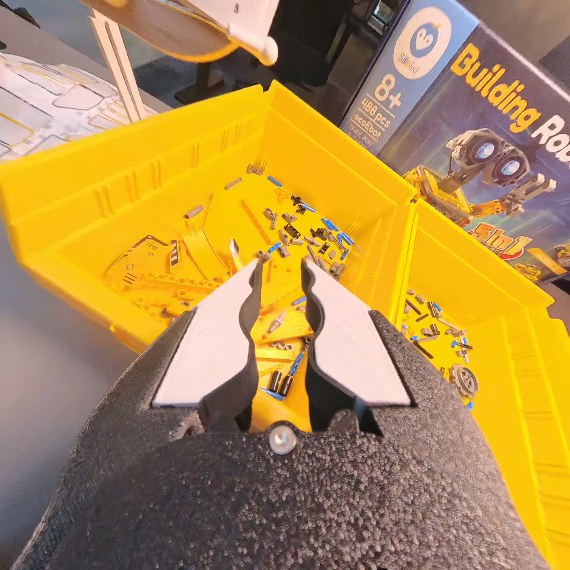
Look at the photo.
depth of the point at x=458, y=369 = 29 centimeters
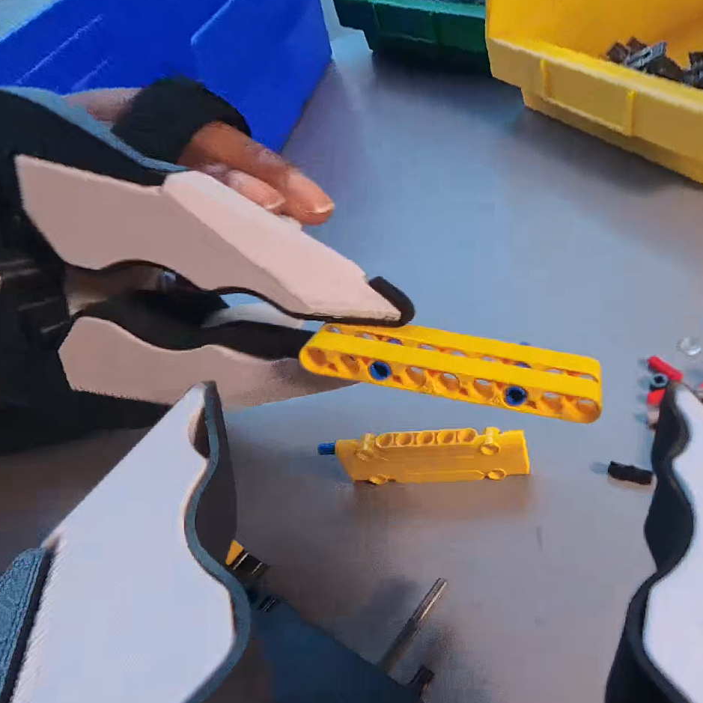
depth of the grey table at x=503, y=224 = 35 centimeters
